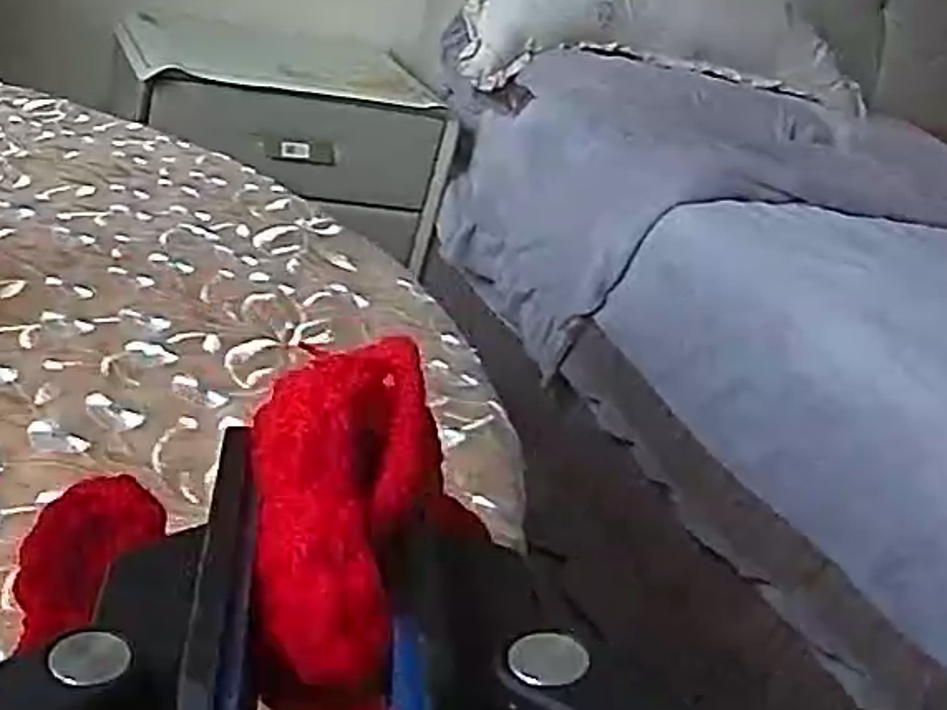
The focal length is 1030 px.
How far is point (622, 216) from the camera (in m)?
1.174
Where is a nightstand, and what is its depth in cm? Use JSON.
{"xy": [335, 121], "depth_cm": 148.5}
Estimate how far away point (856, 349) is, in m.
0.856
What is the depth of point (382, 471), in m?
0.101
